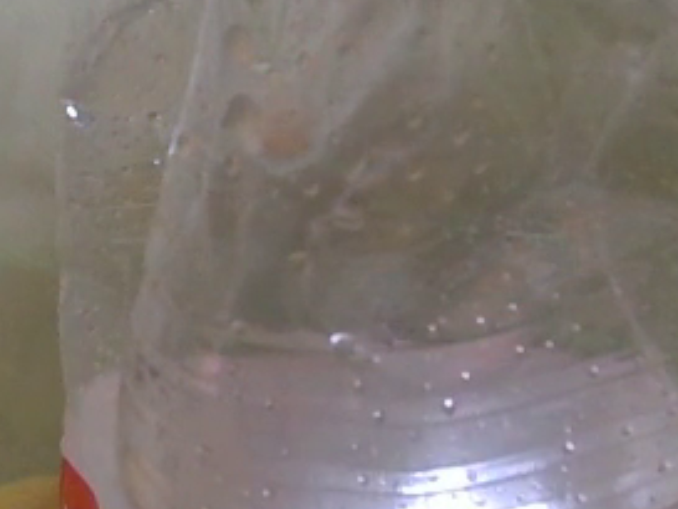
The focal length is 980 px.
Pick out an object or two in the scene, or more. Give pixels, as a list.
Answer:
- red-labelled bottle (430, 378)

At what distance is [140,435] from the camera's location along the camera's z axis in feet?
0.251

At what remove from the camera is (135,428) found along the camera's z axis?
77mm

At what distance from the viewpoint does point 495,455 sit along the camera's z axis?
0.073 m

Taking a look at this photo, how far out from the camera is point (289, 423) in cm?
7.5

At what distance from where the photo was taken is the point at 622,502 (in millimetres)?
73

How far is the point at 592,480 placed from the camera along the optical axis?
73 millimetres
